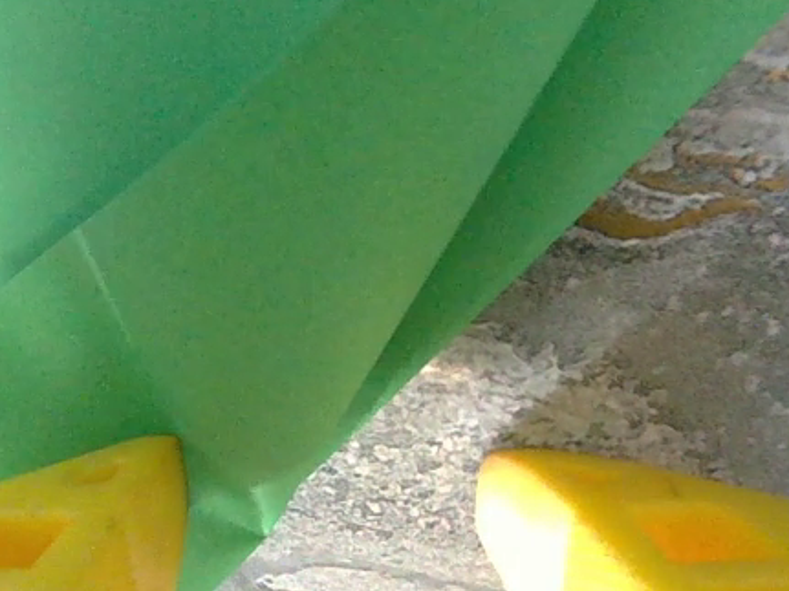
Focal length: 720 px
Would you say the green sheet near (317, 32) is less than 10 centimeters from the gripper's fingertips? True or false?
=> true
